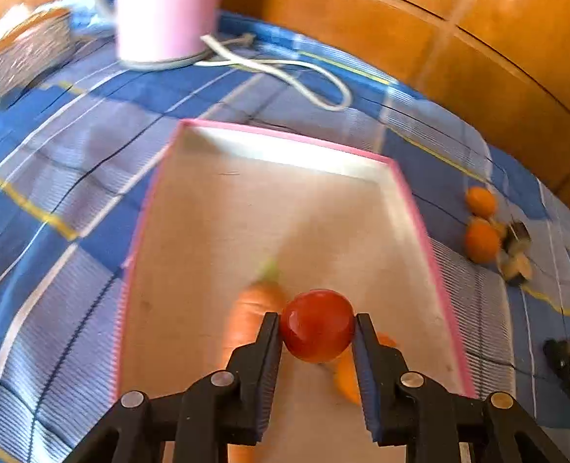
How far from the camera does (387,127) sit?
1.160 ft

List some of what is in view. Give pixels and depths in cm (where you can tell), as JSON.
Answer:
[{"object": "red tomato", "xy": [316, 326], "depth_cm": 10.5}, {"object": "pink-rimmed tray", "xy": [404, 195], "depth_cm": 23.3}, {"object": "white cord", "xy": [298, 77]}, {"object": "orange fruit", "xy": [347, 379], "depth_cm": 13.5}, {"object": "carrot", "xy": [247, 317], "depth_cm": 13.7}]

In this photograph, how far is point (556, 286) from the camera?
0.27 meters

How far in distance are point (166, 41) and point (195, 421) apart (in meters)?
0.40

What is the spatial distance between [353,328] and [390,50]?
0.47m

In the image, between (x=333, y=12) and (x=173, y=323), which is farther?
(x=333, y=12)

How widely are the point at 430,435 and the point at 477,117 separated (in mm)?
544

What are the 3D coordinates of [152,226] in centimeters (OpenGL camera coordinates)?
(-7.8, 0.3, -16.6)

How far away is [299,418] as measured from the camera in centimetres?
13.7

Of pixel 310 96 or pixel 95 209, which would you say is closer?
pixel 95 209

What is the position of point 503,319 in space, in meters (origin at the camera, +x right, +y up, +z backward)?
(0.200, -0.081, -0.217)

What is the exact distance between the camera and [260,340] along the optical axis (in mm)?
97

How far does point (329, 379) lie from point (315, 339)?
0.225 feet

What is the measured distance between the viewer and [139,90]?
291mm

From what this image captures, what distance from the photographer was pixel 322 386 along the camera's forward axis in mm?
151

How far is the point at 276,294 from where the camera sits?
0.15 m

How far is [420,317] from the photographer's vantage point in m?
0.19
